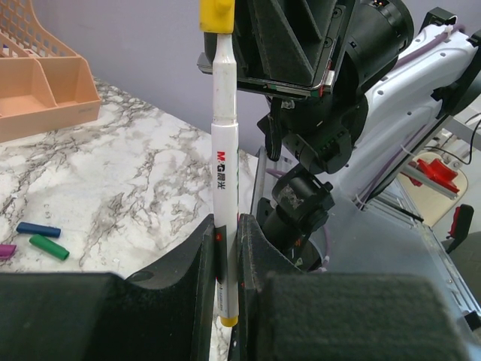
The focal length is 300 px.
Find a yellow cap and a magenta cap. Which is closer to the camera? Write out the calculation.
Yellow cap: at (216, 11), depth: about 8.8 cm
Magenta cap: at (7, 250), depth: about 30.0 cm
Compare the depths: 8.8 < 30.0
Closer to the camera: yellow cap
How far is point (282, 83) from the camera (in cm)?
14.7
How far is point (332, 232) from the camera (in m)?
0.622
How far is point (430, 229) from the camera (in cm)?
88.5
